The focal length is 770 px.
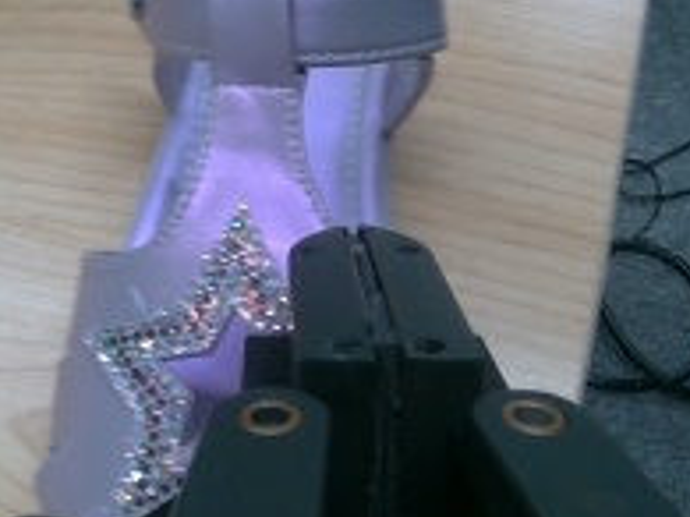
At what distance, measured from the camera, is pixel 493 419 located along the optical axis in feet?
0.24

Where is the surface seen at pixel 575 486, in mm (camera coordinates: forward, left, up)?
(64, -18, -18)

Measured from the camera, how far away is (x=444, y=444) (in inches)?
3.13

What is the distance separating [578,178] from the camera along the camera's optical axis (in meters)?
0.19

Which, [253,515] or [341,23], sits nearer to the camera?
[253,515]

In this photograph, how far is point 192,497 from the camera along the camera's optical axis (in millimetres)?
60

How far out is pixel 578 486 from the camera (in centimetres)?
6.4

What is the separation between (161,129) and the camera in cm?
19.6

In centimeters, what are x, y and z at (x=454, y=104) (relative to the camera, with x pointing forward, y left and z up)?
(20.1, -2.8, 4.0)

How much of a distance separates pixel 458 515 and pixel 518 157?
128 mm

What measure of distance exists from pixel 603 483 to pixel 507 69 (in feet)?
0.53

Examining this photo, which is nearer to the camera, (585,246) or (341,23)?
(341,23)

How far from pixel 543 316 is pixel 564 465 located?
0.356ft

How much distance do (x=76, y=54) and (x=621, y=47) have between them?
0.15 meters

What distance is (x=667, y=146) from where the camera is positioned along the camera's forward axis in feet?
3.22

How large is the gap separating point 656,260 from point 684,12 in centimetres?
40.6

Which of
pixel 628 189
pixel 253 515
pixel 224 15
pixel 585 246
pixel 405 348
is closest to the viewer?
pixel 253 515

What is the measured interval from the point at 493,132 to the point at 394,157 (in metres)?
0.03

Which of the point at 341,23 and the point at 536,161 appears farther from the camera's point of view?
the point at 536,161

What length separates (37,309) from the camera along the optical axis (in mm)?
170

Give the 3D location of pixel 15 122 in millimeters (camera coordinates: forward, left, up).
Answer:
(198, 87, 36)

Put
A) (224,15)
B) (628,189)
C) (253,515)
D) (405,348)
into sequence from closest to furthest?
(253,515)
(405,348)
(224,15)
(628,189)

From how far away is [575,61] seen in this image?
0.684ft
